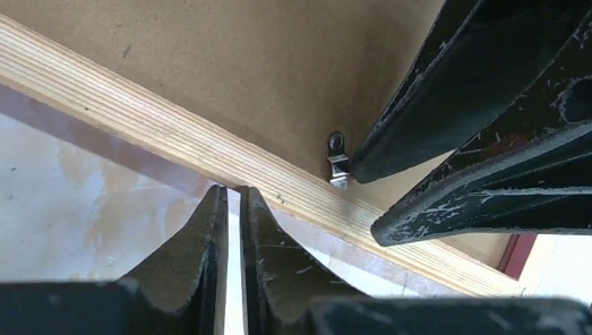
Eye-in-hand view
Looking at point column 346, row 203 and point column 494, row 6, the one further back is point column 346, row 203.
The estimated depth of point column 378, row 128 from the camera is 16 centimeters.
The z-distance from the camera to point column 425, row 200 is 14 centimeters.
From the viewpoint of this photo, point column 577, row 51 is 10 centimeters away.
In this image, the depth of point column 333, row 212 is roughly 17 centimeters.
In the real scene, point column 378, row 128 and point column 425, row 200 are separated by 3 centimeters, point to point.
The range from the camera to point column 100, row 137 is 14 centimeters.
